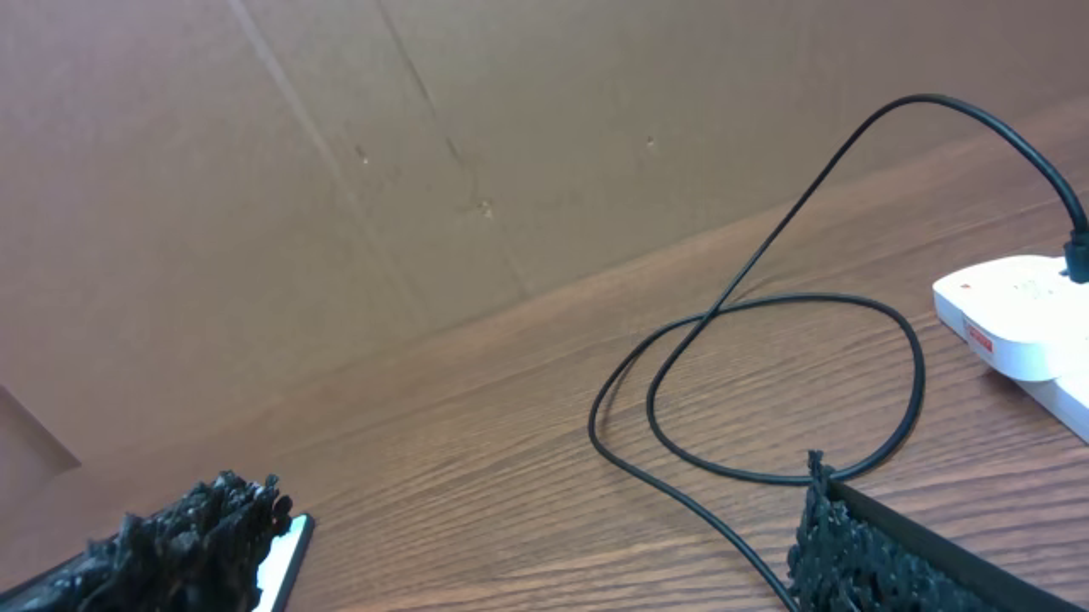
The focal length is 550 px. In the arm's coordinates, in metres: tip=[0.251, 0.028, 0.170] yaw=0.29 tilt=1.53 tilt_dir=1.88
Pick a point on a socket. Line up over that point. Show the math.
Socket: pixel (1021, 323)
Spot straight below the gripper: below the picture
Gap right in the picture ≈ 0.178 m
Gap up in the picture ≈ 0.150 m
Picture right, in the arm's axes = (cos(yaw), sin(yaw)) = (cos(0.29), sin(0.29)) = (0.958, 0.286)
Picture up, in the arm's axes = (-sin(yaw), cos(yaw)) = (-0.286, 0.958)
Move = gap right * picture right + gap up * picture up = 0.178 * (0.958, 0.286) + 0.150 * (-0.286, 0.958) = (0.128, 0.195) m
Target = tip + move = (0.251, 0.028) + (0.128, 0.195) = (0.379, 0.223) m
Distance to move = sqrt(0.128^2 + 0.195^2) = 0.233 m
Lined up before the move (within 0.02 m)? 0.233 >= 0.02, so no
